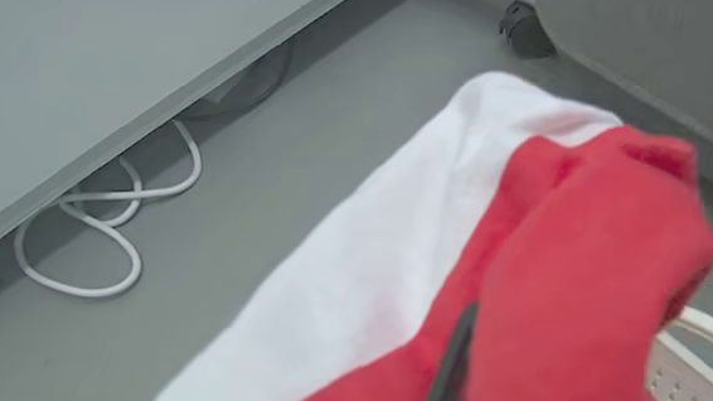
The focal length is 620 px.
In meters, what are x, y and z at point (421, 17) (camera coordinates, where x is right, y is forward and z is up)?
(0.078, 0.747, 0.212)

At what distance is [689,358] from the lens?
0.952 feet

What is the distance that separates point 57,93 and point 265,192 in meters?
0.180

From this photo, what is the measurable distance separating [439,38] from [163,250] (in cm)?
36.5

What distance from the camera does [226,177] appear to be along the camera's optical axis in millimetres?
672

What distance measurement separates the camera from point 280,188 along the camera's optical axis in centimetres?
64.3

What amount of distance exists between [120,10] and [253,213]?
0.643 feet

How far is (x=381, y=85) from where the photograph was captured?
27.39 inches

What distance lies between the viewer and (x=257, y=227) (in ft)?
2.038

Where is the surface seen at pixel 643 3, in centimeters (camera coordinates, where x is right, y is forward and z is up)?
(18.4, 38.3, 13.1)

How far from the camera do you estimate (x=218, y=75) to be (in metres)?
0.661

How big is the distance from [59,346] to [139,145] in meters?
0.225

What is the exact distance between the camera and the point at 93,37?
1.891ft

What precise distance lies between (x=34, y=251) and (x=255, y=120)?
244 millimetres

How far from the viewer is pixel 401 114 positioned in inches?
26.00

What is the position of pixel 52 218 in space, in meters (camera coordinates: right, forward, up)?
(-0.292, 0.699, -0.022)

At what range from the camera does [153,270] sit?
624mm
